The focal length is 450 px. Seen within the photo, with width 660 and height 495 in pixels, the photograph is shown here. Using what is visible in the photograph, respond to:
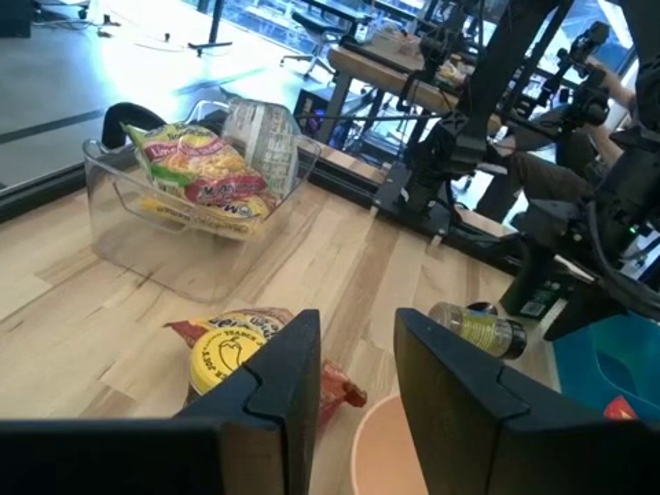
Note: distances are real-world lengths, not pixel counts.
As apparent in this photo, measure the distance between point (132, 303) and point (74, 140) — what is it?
226.8cm

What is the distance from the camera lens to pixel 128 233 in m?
0.407

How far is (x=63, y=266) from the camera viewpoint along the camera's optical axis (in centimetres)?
40.5

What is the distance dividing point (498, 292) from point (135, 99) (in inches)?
116.38

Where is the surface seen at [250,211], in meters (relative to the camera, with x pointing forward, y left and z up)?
(0.500, 0.089, 0.041)

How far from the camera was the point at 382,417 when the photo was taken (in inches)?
12.01

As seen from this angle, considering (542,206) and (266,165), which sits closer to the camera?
(542,206)

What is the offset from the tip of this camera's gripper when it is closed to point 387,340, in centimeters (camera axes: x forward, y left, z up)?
(36.3, -5.2, -7.8)

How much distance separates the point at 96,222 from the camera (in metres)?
0.410

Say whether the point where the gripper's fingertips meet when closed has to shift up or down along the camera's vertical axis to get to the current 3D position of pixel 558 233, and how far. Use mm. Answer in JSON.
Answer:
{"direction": "up", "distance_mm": 34}

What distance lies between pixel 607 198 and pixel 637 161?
0.041m

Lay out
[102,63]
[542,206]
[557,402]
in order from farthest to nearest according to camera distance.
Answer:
1. [102,63]
2. [542,206]
3. [557,402]

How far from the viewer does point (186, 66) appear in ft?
12.593

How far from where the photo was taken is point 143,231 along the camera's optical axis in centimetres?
40.3

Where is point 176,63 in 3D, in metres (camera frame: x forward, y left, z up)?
(3.813, 1.323, 1.580)

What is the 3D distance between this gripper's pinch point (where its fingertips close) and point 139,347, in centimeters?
30.7

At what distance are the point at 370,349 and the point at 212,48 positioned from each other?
4.815 m

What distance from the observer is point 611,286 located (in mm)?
397

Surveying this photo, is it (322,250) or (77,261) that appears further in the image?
(322,250)

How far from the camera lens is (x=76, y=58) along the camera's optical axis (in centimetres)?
319.8

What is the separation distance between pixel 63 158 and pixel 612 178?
90.72 inches

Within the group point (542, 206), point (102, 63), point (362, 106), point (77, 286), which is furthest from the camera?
point (102, 63)

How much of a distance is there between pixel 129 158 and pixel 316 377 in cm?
41.7

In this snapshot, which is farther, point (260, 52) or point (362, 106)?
point (260, 52)

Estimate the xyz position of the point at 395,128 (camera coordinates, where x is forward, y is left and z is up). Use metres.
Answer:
(3.399, -0.493, 0.901)

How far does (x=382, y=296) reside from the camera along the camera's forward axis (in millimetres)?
537

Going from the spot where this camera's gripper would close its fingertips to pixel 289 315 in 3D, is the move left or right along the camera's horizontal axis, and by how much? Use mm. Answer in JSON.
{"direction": "left", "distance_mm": 44}
